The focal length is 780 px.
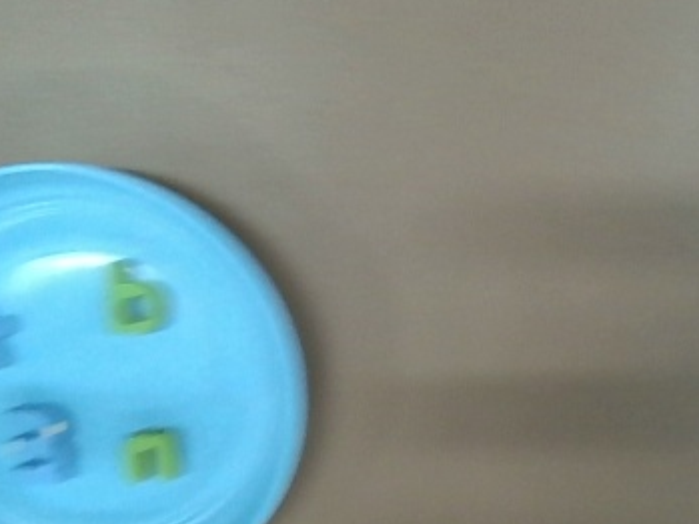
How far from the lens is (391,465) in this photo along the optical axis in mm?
365

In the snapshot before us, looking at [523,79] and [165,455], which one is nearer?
[523,79]

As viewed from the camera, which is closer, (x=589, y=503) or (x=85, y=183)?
(x=85, y=183)

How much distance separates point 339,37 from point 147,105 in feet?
0.289

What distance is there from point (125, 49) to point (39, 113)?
1.85 inches

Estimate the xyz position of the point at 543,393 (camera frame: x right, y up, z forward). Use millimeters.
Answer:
(91, -62, 355)

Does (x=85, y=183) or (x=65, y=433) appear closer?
(x=85, y=183)

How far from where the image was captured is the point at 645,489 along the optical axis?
1.171ft

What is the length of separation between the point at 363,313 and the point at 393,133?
0.082 meters

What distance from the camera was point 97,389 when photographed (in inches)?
14.34

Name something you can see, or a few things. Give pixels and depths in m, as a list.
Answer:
- blue plate (59,383): 0.365 m

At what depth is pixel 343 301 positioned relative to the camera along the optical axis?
0.356m

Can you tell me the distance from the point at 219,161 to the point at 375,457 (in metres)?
0.153

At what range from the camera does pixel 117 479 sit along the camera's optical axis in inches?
14.53

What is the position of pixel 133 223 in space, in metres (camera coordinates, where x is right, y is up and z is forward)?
(-0.092, 0.016, 0.350)

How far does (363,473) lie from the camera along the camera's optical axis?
0.366 meters

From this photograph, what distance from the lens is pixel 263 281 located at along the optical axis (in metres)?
0.332

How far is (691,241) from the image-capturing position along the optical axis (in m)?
0.341
